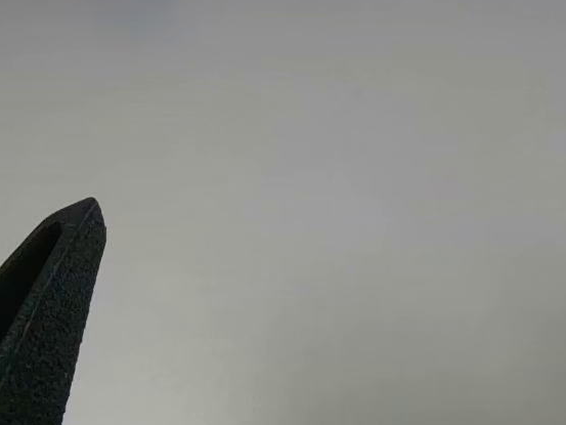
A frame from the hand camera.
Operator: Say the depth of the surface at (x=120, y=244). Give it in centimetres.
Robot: 29.9 centimetres
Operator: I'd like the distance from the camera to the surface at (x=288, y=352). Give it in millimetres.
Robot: 248 millimetres
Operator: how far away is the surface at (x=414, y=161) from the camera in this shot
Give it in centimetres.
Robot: 31.6 centimetres
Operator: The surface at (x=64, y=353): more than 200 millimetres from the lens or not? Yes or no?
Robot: no
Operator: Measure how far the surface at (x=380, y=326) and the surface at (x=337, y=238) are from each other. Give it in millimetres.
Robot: 50 millimetres
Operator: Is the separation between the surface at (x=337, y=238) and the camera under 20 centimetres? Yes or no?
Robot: no
